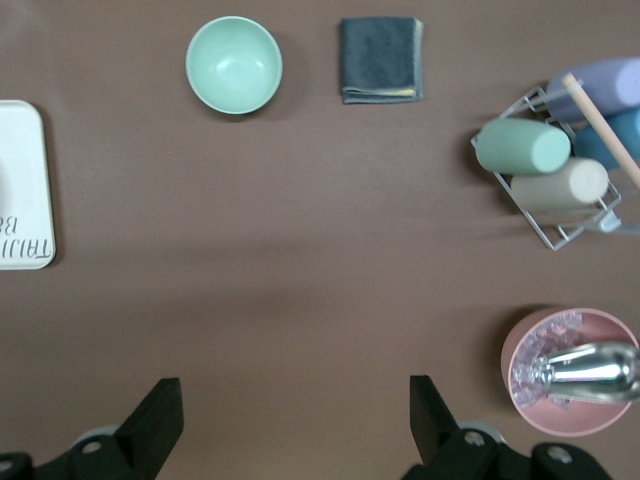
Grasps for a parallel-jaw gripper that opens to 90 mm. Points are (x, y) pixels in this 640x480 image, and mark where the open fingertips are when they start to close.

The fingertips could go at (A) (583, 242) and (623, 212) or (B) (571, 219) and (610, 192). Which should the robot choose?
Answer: A

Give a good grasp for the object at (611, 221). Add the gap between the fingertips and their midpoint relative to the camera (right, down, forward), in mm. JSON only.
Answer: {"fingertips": [[580, 216], [621, 217]], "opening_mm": 59, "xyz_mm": [390, -34, 537]}

